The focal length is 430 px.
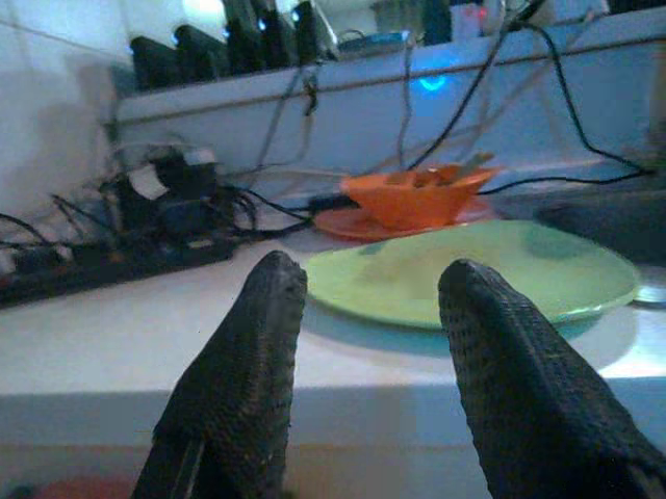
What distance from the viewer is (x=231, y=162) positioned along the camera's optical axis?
30.08 inches

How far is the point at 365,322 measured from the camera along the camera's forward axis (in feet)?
0.93

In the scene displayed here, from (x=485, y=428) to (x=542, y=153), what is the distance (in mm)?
713

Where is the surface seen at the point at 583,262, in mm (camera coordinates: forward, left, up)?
(309, -181, -9)

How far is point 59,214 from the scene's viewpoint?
65.3 centimetres

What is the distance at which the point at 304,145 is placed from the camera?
73.0 cm

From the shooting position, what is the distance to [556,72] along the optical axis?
2.101 feet

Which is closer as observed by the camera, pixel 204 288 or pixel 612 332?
pixel 612 332

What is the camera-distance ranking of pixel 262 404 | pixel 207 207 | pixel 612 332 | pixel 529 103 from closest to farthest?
pixel 262 404, pixel 612 332, pixel 207 207, pixel 529 103

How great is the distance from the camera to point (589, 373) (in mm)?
63

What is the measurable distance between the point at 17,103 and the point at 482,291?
0.74 m

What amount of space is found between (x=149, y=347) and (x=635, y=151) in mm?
733

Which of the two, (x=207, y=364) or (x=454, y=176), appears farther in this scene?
(x=454, y=176)

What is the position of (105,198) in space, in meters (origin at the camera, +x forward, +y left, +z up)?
(0.692, 0.375, 0.085)

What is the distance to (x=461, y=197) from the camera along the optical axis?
1.626 ft

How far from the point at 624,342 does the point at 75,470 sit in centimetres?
34.1

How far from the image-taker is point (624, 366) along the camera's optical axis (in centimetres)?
20.6

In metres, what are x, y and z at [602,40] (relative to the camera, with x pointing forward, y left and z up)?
(0.611, -0.386, 0.304)

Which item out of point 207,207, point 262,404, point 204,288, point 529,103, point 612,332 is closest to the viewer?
point 262,404

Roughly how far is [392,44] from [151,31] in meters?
0.65

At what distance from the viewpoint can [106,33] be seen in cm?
81.7

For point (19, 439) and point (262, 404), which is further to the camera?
point (19, 439)

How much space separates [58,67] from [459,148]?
669mm
